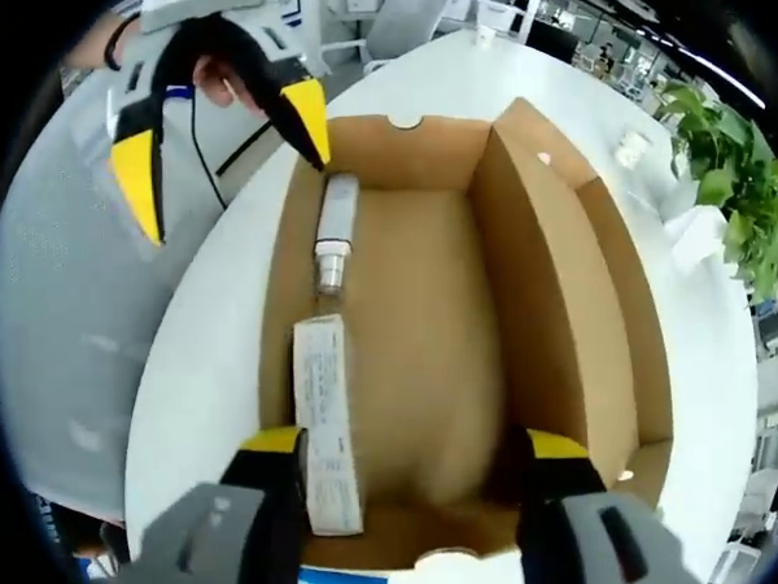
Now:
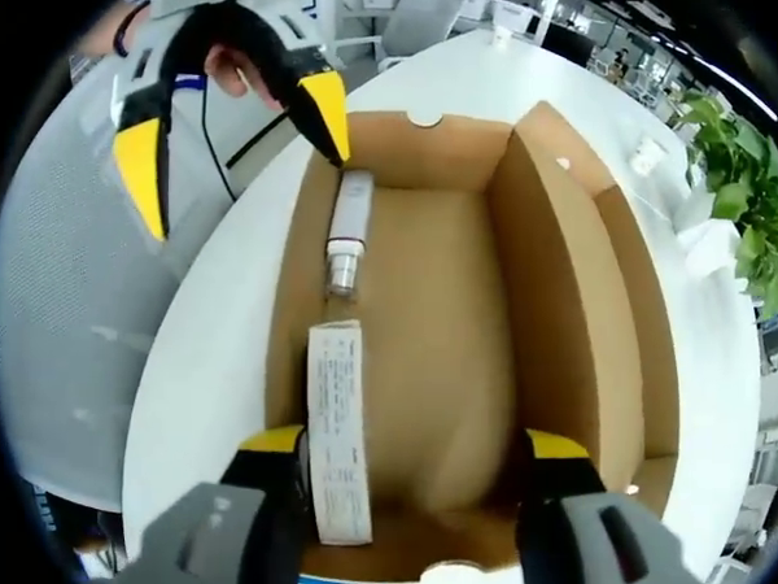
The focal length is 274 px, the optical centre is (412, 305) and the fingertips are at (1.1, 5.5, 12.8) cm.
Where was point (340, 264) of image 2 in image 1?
[328, 264]
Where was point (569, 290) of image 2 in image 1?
[551, 283]
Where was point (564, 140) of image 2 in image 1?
[543, 135]
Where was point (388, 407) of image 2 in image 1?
[377, 400]
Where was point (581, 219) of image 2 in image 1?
[562, 213]
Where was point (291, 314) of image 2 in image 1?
[281, 313]
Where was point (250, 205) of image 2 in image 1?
[240, 211]
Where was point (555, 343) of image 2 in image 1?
[540, 334]
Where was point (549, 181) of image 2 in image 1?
[527, 176]
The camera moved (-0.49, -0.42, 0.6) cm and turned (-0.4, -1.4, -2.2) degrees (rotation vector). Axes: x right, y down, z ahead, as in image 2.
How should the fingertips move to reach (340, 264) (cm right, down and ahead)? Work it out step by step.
In image 1: (328, 264)
Lens distortion: small
Corrected for the turn = (328, 264) rotated by (0.4, 1.4, 2.2) degrees = (337, 259)
Disparity in y = 259 - 264 = -5 px, too small to triangulate
Estimated depth ≈ 19.1 cm
Right of the camera ≈ -5.2 cm
Down from the camera ≈ -3.0 cm
From the fingertips = (right, down, depth) - fingertips = (-5.2, -3.0, 19.1) - (1.1, 5.5, 12.8) = (-6.3, -8.5, 6.3) cm
If I closed now, would that point be between the fingertips? no
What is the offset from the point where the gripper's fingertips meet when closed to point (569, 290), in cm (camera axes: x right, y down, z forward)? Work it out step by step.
In image 1: (551, 283)
Lens distortion: too large to triangulate
Estimated depth ≈ 13.7 cm
Right of the camera ≈ 8.9 cm
Down from the camera ≈ -0.9 cm
From the fingertips = (right, down, depth) - fingertips = (8.9, -0.9, 13.7) - (1.1, 5.5, 12.8) = (7.8, -6.4, 0.9) cm
If I closed now, would that point be between the fingertips? no
